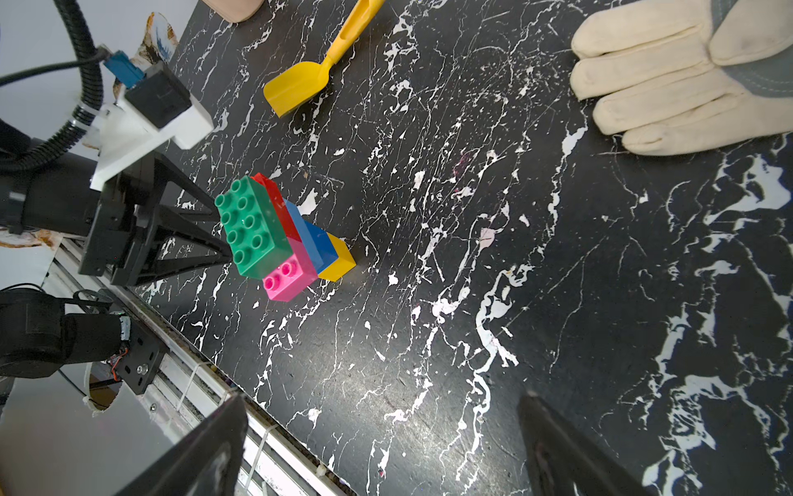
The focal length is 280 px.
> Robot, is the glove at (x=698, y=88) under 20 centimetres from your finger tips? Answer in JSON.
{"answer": false}
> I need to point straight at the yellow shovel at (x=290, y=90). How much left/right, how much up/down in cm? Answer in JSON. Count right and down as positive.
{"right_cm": -13.2, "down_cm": -10.2}
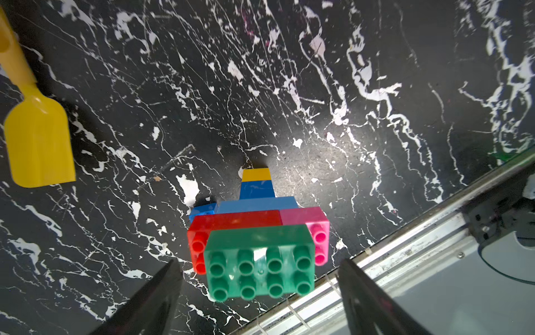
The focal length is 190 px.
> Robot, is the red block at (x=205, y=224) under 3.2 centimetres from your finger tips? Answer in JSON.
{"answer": false}
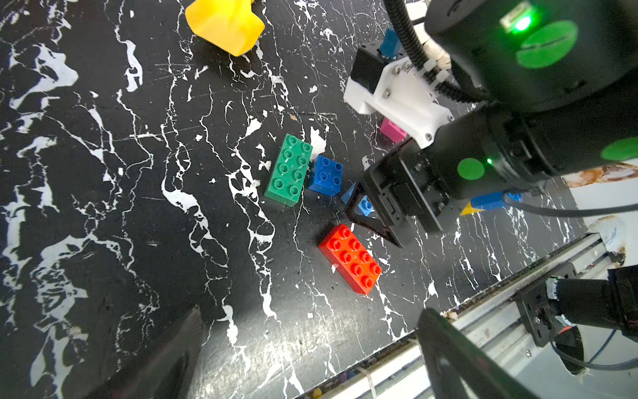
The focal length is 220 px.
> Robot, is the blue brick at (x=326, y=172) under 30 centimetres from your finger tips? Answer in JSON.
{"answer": true}
